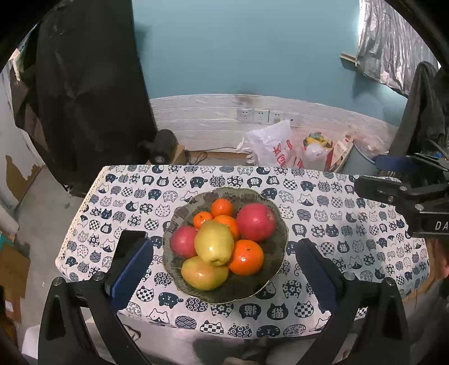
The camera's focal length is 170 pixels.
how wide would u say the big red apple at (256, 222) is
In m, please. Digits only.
0.070
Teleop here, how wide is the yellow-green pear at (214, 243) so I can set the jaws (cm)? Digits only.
6.5
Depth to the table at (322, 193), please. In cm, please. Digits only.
42.2
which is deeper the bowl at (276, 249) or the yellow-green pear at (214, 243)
bowl
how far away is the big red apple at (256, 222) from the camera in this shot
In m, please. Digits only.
0.295
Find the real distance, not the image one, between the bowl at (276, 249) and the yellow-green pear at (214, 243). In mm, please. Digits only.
142
